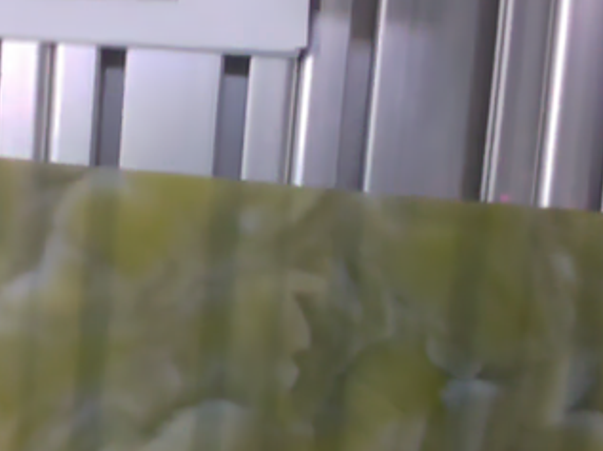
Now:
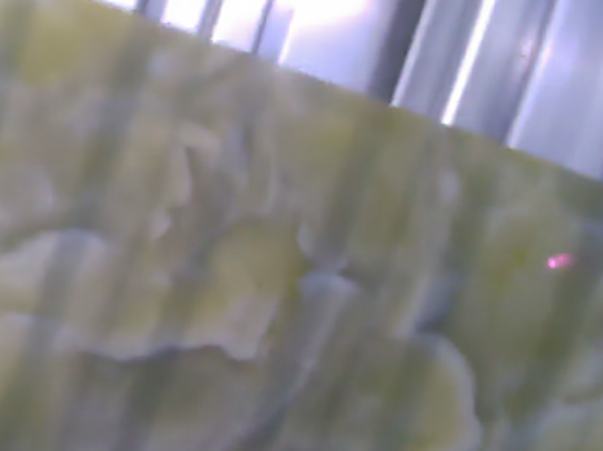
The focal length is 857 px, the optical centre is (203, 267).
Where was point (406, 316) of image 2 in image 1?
[552, 402]
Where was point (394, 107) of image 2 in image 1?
[488, 203]
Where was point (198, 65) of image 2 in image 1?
[287, 212]
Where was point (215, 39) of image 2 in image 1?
[297, 182]
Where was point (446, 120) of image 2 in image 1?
[543, 204]
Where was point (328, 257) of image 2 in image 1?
[462, 365]
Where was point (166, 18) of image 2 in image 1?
[244, 176]
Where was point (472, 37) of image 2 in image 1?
[548, 114]
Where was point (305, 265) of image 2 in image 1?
[441, 378]
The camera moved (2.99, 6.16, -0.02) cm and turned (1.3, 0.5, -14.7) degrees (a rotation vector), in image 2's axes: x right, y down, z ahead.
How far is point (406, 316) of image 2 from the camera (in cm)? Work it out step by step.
In image 1: (552, 402)
Lens distortion: small
With the camera's turn undone = (552, 402) rotated by (-1.3, -0.5, 14.7) degrees = (497, 505)
Parallax in y = 505 - 316 = 189 px
Pixels from centre = 505 - 267 = 238 px
Depth = (focal length · move down - pixels from centre · move ahead) / parallax = (857 · 6.16 - 238 · (-0.02)) / 189 = (5279.12 - (-4.76)) / 189 = 5283.88 / 189 = 28.0 cm
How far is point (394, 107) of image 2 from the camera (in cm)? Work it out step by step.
In image 1: (488, 203)
Lens distortion: small
With the camera's turn undone = (488, 203) rotated by (-1.3, -0.5, 14.7) degrees = (484, 296)
Parallax in y = 296 - 107 = 189 px
Pixels from centre = 296 - 267 = 29 px
Depth = (focal length · move down - pixels from centre · move ahead) / parallax = (857 · 6.16 - 29 · (-0.02)) / 189 = (5279.12 - (-0.58)) / 189 = 5279.7 / 189 = 27.9 cm
